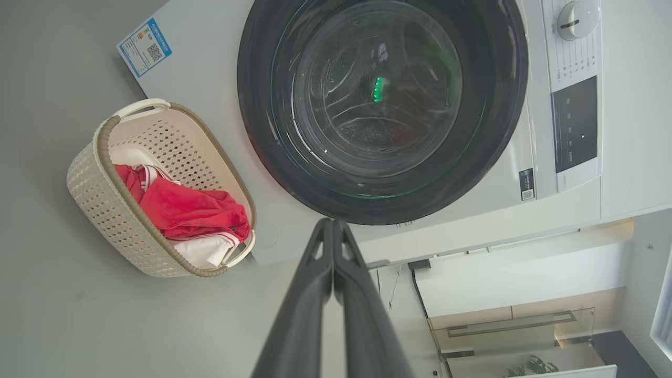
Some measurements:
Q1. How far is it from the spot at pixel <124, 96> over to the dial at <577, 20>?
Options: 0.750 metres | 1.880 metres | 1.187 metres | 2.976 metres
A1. 0.750 metres

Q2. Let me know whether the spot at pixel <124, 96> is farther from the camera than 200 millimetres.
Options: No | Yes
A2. Yes

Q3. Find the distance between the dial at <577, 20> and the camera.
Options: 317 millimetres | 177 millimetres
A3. 317 millimetres

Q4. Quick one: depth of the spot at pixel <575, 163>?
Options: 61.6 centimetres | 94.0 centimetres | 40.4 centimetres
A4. 40.4 centimetres

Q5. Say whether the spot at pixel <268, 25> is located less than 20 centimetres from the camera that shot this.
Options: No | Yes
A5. No

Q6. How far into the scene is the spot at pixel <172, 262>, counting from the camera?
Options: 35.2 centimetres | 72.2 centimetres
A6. 35.2 centimetres

